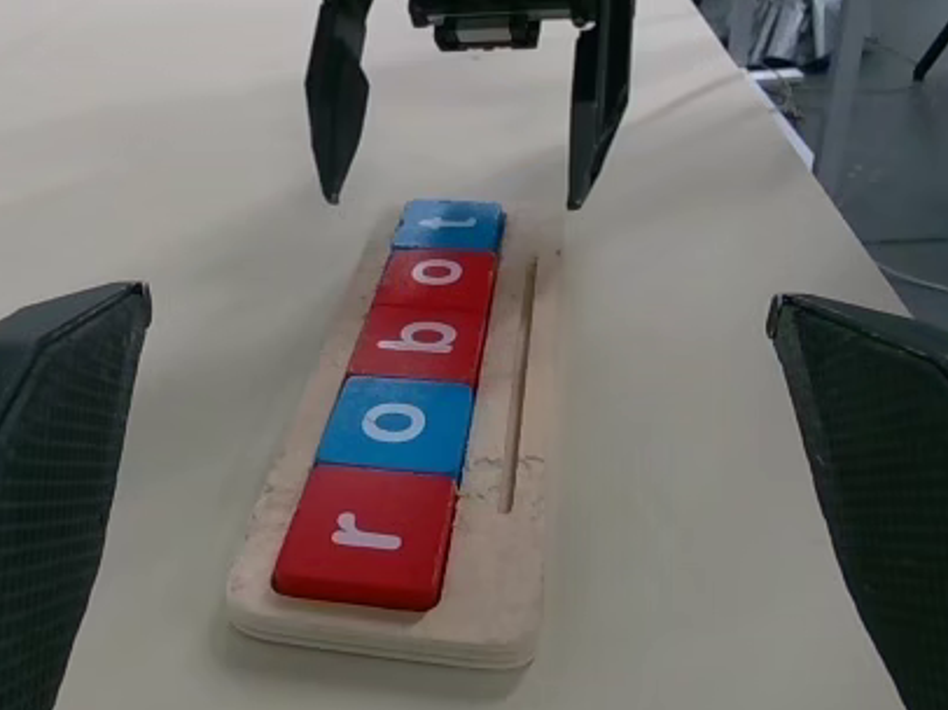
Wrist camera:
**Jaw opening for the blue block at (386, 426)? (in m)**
0.030 metres

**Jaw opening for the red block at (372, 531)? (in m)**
0.029 metres

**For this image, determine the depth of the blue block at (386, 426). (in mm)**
194 millimetres

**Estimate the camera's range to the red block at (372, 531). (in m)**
0.169 metres

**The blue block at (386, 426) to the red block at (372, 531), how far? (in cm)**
2.9 centimetres

